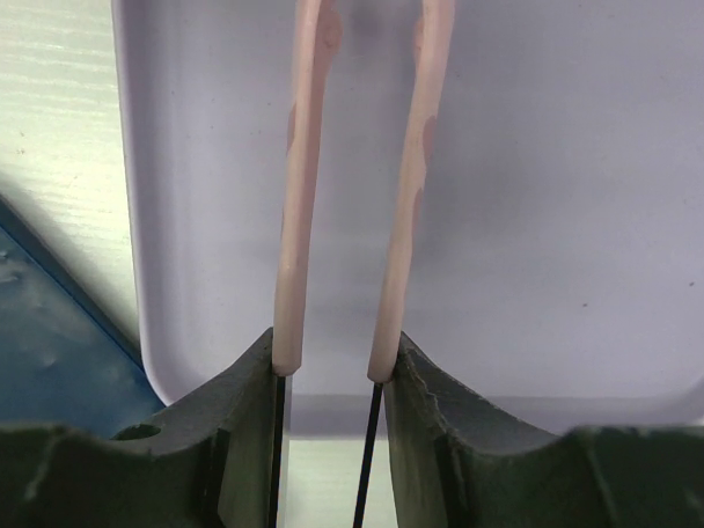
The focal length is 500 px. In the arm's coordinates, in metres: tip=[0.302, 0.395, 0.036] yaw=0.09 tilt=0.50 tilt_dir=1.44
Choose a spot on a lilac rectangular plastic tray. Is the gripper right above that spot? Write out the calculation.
Lilac rectangular plastic tray: pixel (629, 193)
Where the gripper would land: (326, 300)
Gap right in the picture ≈ 0.100 m
Gap up in the picture ≈ 0.035 m
Picture right, in the arm's axes = (cos(yaw), sin(yaw)) = (cos(0.09), sin(0.09)) = (0.996, 0.090)
Picture up, in the arm's axes = (-sin(yaw), cos(yaw)) = (-0.090, 0.996)
Move = gap right * picture right + gap up * picture up = 0.100 * (0.996, 0.090) + 0.035 * (-0.090, 0.996) = (0.096, 0.044) m
New position = tip + move = (0.302, 0.395) + (0.096, 0.044) = (0.398, 0.439) m
Length of the move = sqrt(0.096^2 + 0.044^2) = 0.106 m
Lined up (within 0.02 m)? 0.106 >= 0.02, so no
